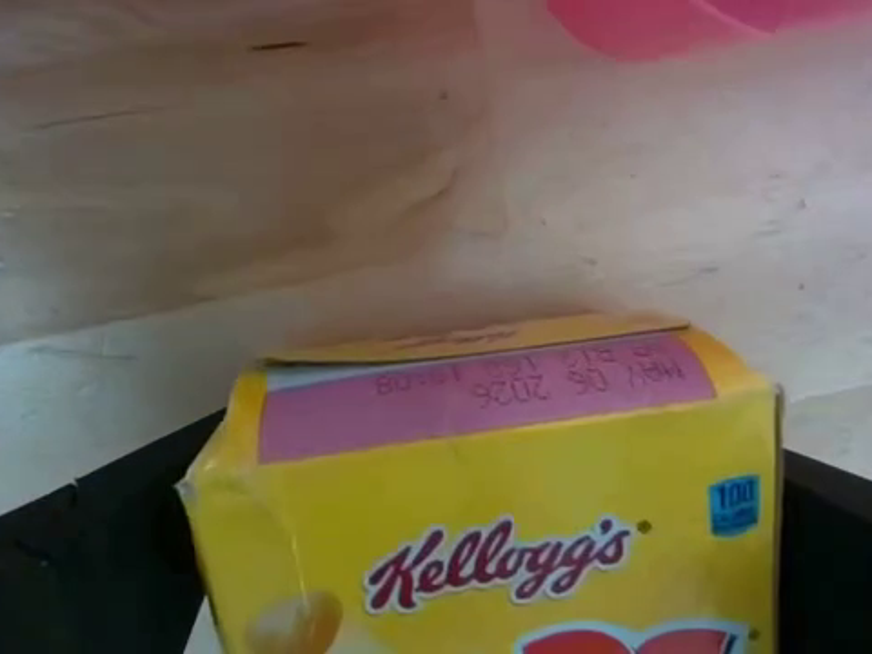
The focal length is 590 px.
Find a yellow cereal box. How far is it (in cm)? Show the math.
Pixel: (484, 491)
Edges: (182, 485), (776, 485)
Span in the image = 776 - 182 = 594 px
Real span ≈ 7.1 cm
Distance from the camera = focal length · real span / span in the image = 590 · 7.1 / 594 = 7.1 cm
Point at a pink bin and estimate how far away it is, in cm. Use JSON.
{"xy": [638, 29], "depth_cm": 9.5}
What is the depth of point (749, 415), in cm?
6.9
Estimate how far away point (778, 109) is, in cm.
10.0
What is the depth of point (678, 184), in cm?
10.1
